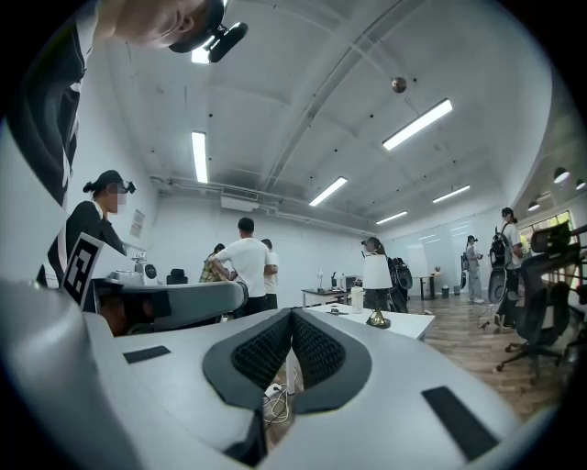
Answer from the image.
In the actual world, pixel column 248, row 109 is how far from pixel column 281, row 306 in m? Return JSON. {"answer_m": 4.45}
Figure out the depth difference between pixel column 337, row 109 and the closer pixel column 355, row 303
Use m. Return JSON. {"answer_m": 0.87}
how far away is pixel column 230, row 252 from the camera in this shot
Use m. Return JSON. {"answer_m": 1.47}
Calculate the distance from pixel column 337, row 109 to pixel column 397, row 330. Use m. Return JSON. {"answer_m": 2.79}
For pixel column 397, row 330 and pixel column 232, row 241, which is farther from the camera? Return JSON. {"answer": "pixel column 232, row 241"}
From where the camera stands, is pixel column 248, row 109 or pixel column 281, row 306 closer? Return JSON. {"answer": "pixel column 248, row 109"}
